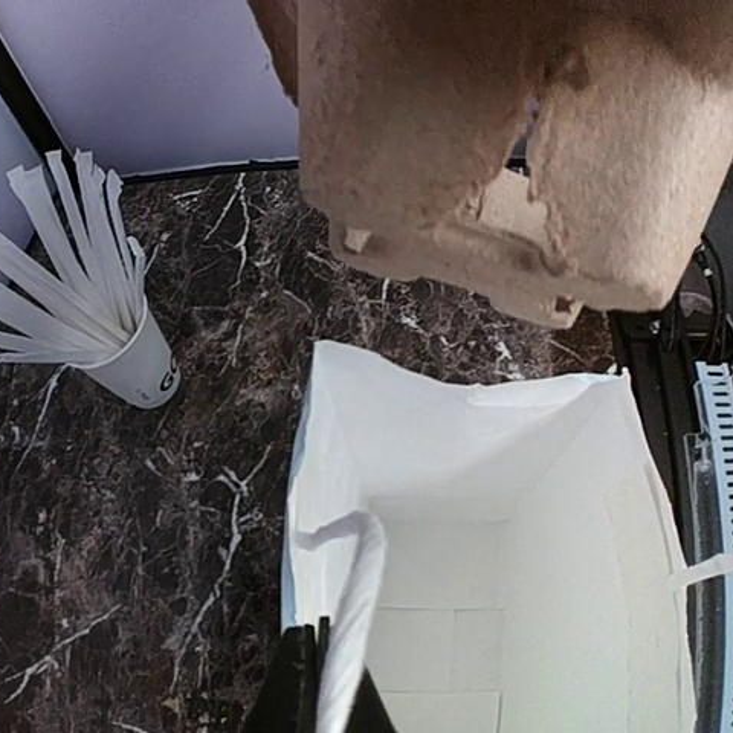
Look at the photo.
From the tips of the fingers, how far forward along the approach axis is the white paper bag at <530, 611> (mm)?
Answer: Around 143 millimetres.
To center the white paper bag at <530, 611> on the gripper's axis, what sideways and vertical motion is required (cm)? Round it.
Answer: Right by 14 centimetres; down by 18 centimetres.
